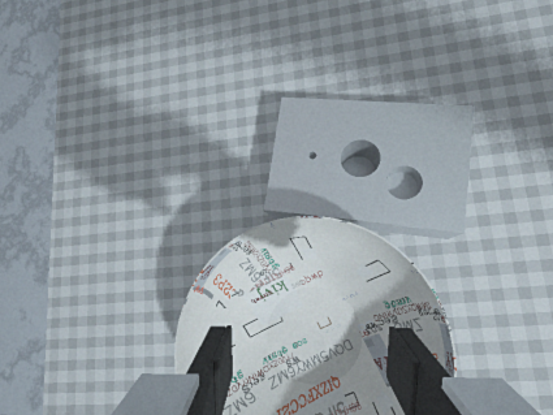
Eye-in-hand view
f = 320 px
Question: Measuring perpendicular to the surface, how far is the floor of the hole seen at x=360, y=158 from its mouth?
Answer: about 35 mm

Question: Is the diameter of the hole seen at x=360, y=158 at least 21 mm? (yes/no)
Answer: yes

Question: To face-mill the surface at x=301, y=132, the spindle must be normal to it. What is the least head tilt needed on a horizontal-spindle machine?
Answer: about 90°

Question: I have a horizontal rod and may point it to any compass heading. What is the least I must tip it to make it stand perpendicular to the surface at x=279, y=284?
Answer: about 48°

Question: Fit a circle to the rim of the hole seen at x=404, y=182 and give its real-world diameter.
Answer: about 26 mm

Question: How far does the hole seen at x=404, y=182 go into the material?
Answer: about 15 mm

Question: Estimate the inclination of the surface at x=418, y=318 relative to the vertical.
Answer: about 29°

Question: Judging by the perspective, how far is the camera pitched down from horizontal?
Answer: about 73°

